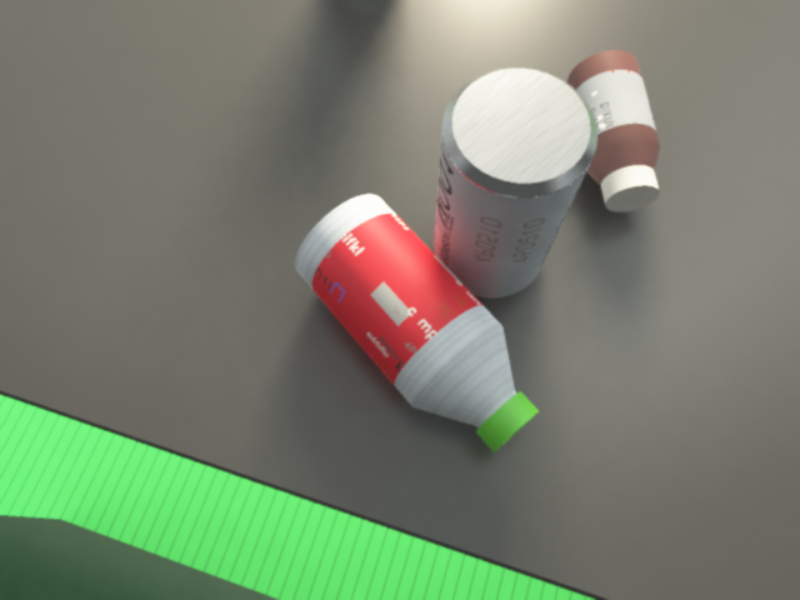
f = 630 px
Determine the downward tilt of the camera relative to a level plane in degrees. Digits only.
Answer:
69
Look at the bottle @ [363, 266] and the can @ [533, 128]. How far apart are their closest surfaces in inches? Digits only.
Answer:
0.2
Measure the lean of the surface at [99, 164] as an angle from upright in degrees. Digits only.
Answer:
90
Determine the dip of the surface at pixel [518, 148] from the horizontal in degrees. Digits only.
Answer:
0
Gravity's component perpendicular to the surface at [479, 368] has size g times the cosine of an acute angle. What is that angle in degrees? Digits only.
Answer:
33
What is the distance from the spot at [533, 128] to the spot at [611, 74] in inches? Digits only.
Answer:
5.6
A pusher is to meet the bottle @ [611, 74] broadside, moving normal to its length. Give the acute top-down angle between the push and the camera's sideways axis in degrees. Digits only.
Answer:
2
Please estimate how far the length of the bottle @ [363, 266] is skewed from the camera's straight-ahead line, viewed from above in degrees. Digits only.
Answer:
37
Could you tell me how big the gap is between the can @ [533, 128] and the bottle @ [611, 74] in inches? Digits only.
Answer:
1.5
